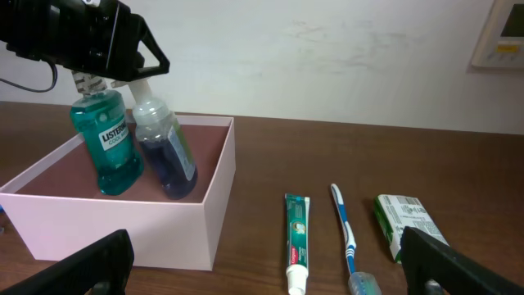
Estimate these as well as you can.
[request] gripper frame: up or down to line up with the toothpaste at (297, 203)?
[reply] down
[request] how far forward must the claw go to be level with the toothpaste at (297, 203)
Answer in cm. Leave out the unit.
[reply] 21.5
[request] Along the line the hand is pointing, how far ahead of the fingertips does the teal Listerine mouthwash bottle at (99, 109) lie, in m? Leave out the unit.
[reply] 0.233
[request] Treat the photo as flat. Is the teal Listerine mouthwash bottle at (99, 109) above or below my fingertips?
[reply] above
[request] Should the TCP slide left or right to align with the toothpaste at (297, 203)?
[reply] right
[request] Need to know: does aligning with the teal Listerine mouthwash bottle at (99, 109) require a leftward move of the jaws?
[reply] yes
